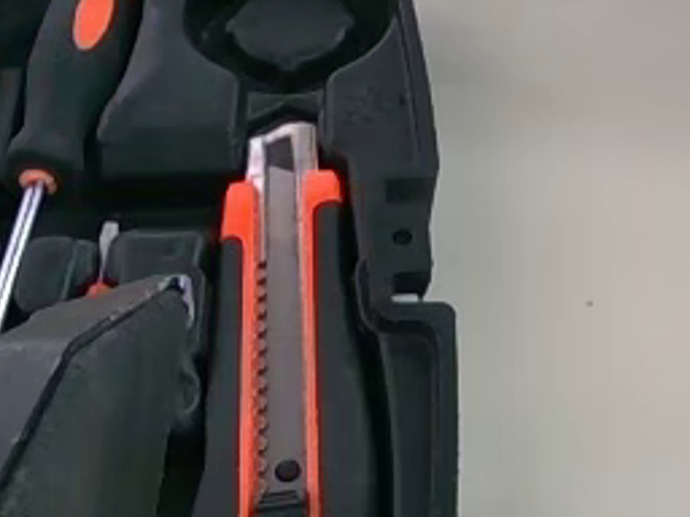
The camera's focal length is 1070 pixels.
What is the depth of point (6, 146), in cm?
26.9
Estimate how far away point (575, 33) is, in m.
0.327
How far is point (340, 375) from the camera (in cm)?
22.8
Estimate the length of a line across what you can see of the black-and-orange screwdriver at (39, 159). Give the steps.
Real span: about 1.8 cm
Opposite edges: (9, 150), (81, 173)
Span in pixels = sqrt((81 - 9)^2 + (173 - 150)^2) = 76 px
